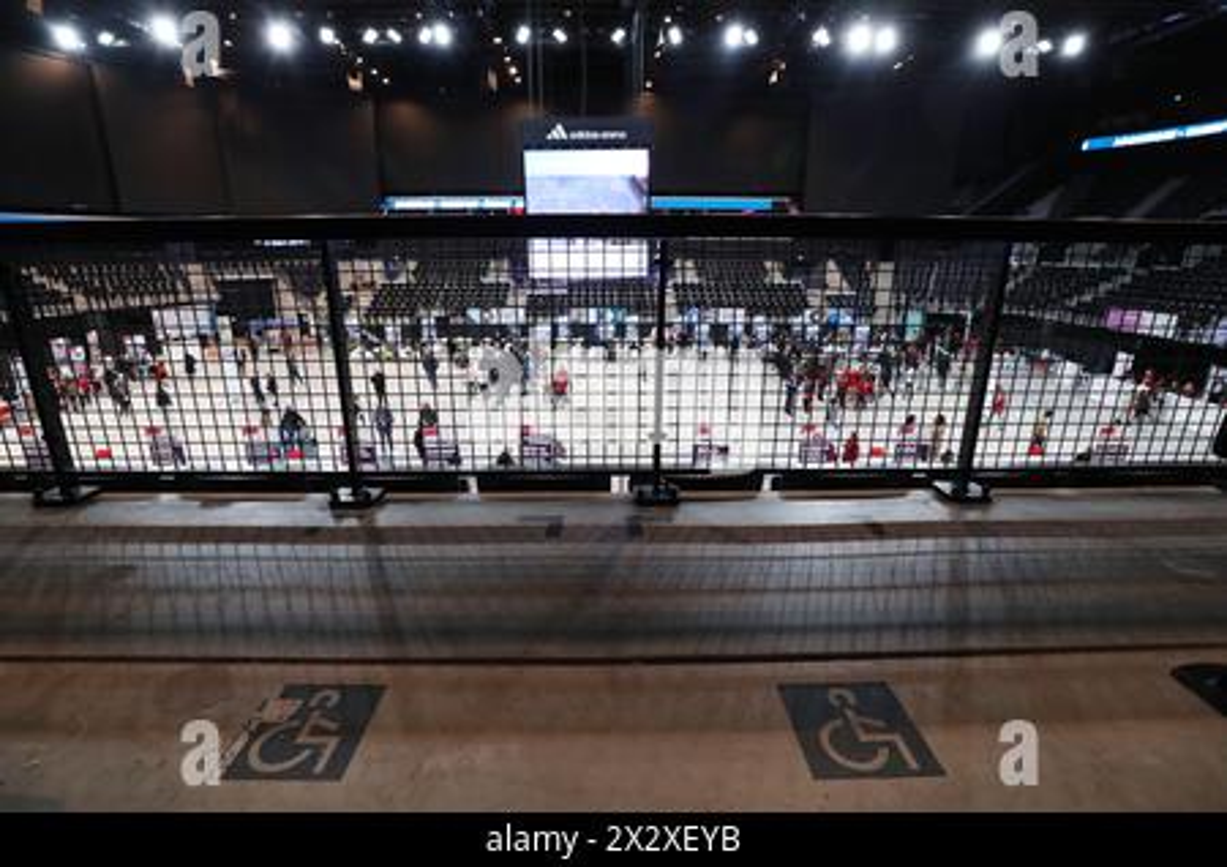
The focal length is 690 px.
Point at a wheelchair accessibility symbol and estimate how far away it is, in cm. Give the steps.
Position in the image: (857, 732)
Endpoints: (781, 696), (944, 772)
Size in the image = sqrt((944 - 781)^2 + (772 - 696)^2) = 180 px
True size: about 40.2 cm
Depth = focal length * true size / size in the image = 690 * 40.2 / 180 = 154.1 cm
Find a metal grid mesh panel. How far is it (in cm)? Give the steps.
Position in the image: (822, 353)
Endpoints: (666, 374), (977, 333)
Size in the image = sqrt((977 - 666)^2 + (374 - 333)^2) = 314 px
True size: about 114.3 cm
Depth = focal length * true size / size in the image = 690 * 114.3 / 314 = 251.2 cm
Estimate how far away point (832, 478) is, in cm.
255.1
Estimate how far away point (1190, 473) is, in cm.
260.7
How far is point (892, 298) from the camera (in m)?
2.289
